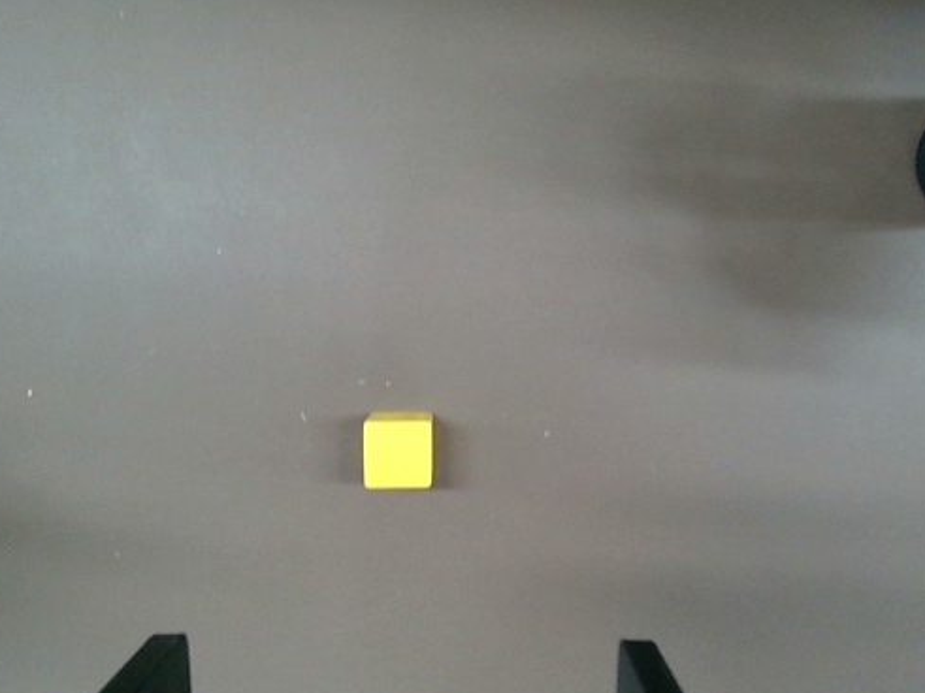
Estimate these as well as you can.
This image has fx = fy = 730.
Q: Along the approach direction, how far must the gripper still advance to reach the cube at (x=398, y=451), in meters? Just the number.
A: 0.369
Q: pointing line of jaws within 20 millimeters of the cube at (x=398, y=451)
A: nope
